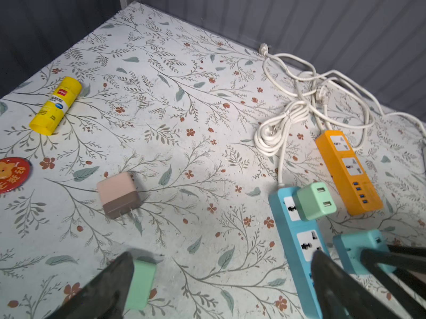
sideways and vertical correction to aim the gripper at the yellow glue stick @ (56, 105)?
(A) 10 in to the left and 1 in up
(B) 10 in to the right and 1 in down
(C) 10 in to the right and 1 in up
(D) 10 in to the left and 1 in down
A
By how much should the gripper move forward to bring its tips level with the yellow glue stick @ (56, 105)?
(A) 12 in
(B) 8 in
B
